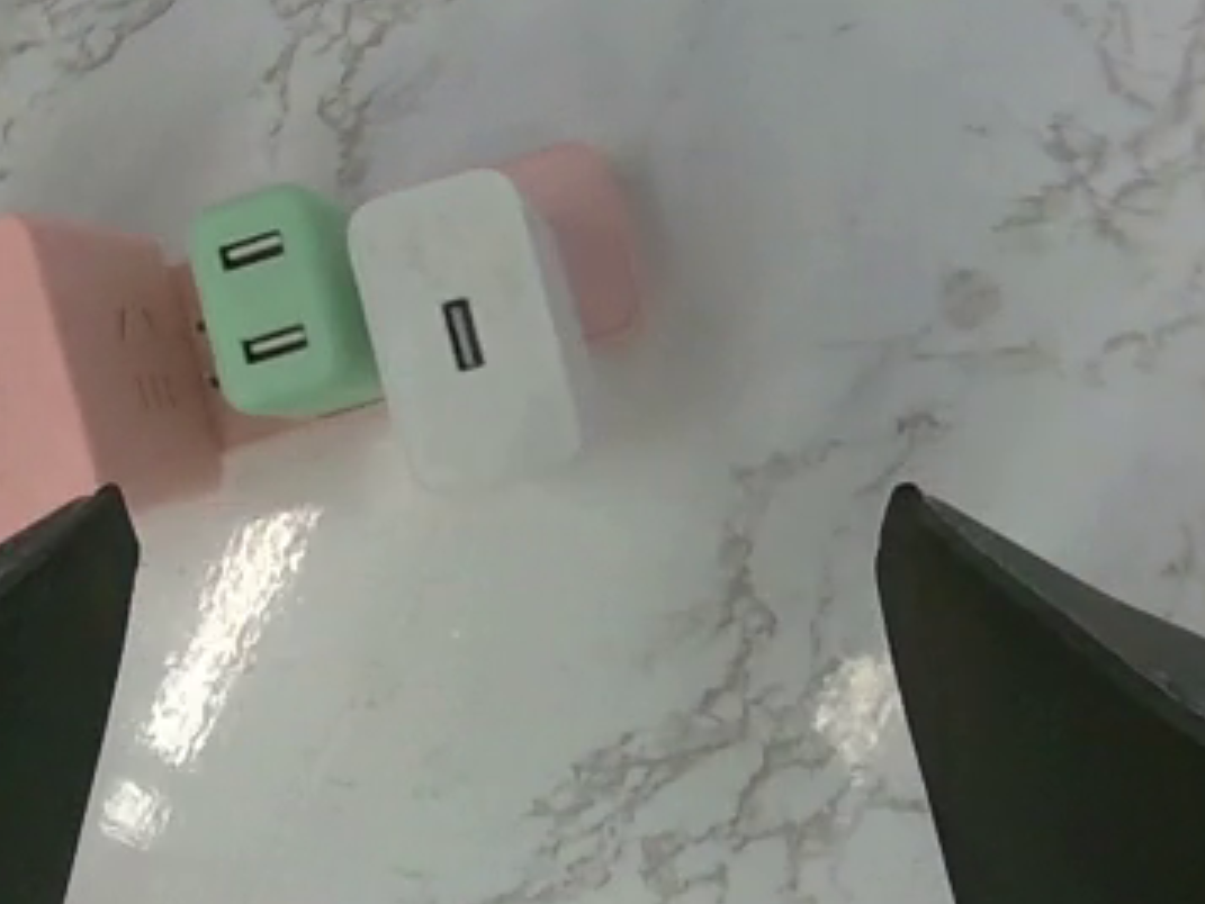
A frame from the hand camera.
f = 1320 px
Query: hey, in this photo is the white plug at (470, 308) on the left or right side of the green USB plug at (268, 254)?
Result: right
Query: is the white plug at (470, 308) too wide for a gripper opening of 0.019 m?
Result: yes
